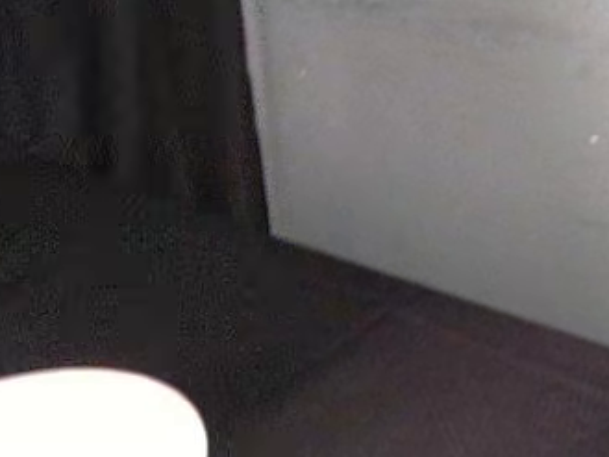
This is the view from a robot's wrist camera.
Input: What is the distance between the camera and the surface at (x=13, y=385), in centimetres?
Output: I'd estimate 31.2 cm.
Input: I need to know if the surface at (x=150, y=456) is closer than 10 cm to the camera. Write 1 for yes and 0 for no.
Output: 0
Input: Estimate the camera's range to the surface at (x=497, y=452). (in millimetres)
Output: 357 mm.
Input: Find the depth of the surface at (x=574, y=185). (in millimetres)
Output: Approximately 718 mm.
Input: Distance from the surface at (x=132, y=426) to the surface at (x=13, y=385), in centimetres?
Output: I'd say 5.0 cm.
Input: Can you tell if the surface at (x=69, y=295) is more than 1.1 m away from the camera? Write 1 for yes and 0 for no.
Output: 0
